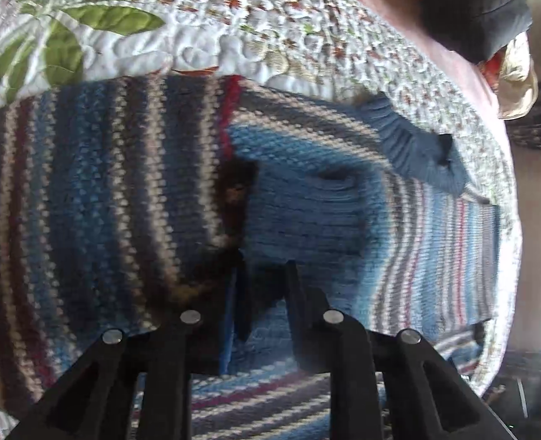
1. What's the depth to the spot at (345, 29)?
0.175 meters.
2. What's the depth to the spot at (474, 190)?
0.274 meters.
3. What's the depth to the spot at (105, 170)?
0.095 meters.
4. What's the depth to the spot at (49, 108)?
0.080 meters.
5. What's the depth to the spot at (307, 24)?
0.154 meters.
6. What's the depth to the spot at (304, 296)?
0.092 meters.
